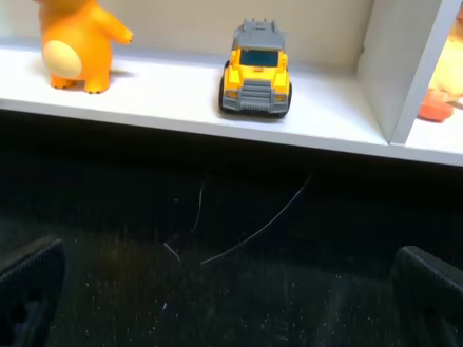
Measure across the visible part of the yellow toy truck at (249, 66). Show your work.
True size ~ 5.3 cm
Endpoints: (226, 64), (288, 70)
Size in the image = sqrt((288 - 226)**2 + (70 - 64)**2) = 62 px
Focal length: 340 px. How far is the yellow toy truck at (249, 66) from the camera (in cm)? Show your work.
Distance from the camera = focal length * true size / size in the image = 340 * 5.3 / 62 = 29.1 cm
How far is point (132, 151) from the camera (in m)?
0.426
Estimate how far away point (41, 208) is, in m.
0.336
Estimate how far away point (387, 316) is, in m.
0.249
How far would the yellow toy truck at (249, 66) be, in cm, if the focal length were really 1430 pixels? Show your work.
Distance from the camera = focal length * true size / size in the image = 1430 * 5.3 / 62 = 122.2 cm
